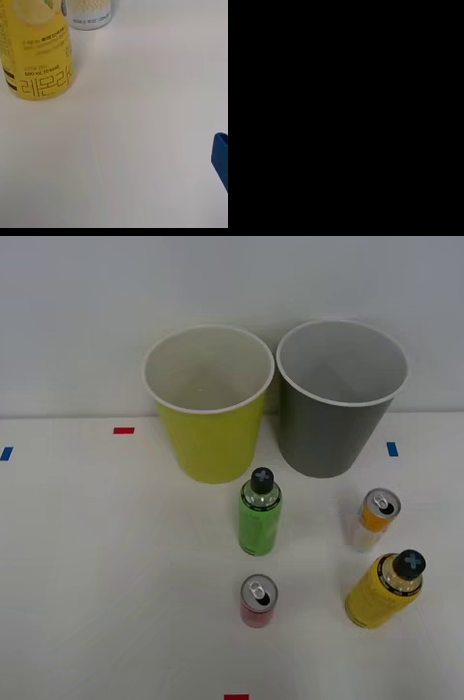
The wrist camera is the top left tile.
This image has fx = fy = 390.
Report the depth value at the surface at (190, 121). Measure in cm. 32.1cm
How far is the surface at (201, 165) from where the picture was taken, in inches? 11.4in
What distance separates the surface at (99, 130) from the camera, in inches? 12.5in
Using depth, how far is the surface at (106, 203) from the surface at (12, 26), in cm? 14.5cm
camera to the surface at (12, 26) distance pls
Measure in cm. 29.2cm
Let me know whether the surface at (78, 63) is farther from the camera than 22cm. Yes
